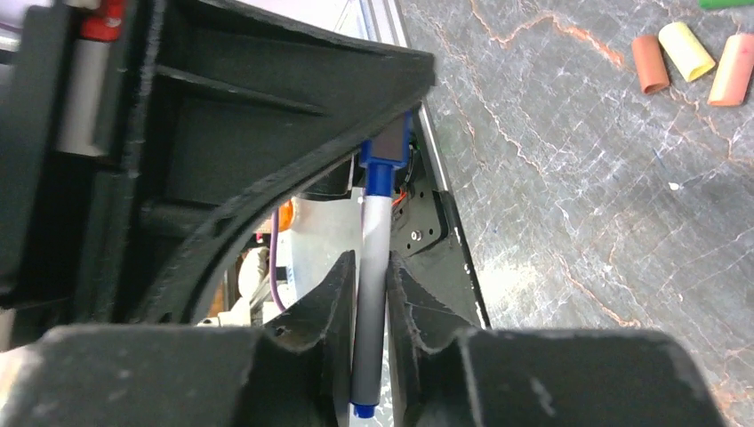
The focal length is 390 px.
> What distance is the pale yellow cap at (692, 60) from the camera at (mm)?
192
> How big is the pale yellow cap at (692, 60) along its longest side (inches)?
1.3
